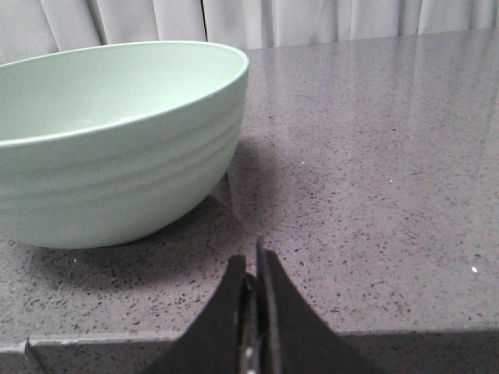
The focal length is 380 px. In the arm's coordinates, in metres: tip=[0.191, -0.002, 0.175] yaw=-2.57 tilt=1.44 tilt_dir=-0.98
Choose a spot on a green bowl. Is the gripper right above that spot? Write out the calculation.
Green bowl: at (118, 149)
Going straight down, the gripper lands: below the picture
Error right in the picture ≈ -0.054 m
Error up in the picture ≈ 0.058 m
Picture right, in the arm's axes = (cos(yaw), sin(yaw)) = (cos(-2.57), sin(-2.57)) = (-0.841, -0.541)
Picture up, in the arm's axes = (-sin(yaw), cos(yaw)) = (0.541, -0.841)
Move = error right × picture right + error up × picture up = -0.054 × (-0.841, -0.541) + 0.058 × (0.541, -0.841) = (0.077, -0.020) m
Target = tip + move = (0.191, -0.002) + (0.077, -0.020) = (0.268, -0.022) m
Length of the move = √(0.077² + (-0.020)²) = 0.080 m
Lined up (within 0.02 m)? 0.080 ≥ 0.02, so no
